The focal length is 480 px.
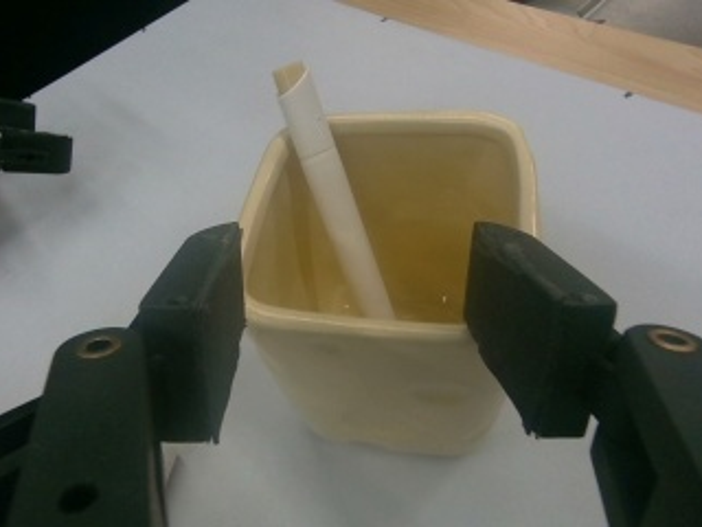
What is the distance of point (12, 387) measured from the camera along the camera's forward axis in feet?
0.780

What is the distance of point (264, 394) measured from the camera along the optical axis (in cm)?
22.3

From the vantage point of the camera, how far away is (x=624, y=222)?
258 mm

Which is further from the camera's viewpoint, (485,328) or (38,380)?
(38,380)

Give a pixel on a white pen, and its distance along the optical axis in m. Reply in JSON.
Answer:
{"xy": [334, 198], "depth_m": 0.158}

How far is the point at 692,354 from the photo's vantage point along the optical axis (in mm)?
70

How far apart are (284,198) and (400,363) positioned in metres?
0.069

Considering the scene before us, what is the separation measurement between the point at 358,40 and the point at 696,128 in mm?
242

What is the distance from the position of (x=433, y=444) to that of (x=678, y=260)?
15.9 cm

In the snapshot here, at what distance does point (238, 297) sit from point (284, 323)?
0.023 m

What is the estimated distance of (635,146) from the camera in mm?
288

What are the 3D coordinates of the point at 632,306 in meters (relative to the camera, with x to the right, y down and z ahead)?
(0.131, 0.020, 0.229)

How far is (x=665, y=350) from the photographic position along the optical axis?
0.071m

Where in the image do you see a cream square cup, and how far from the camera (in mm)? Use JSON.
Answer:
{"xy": [385, 385], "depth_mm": 136}

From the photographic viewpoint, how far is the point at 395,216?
0.188 meters

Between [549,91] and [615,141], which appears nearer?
[615,141]

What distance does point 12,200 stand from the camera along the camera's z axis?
324mm

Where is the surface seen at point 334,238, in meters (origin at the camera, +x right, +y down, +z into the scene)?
(-0.006, -0.009, 0.164)

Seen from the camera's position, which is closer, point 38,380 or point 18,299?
point 38,380
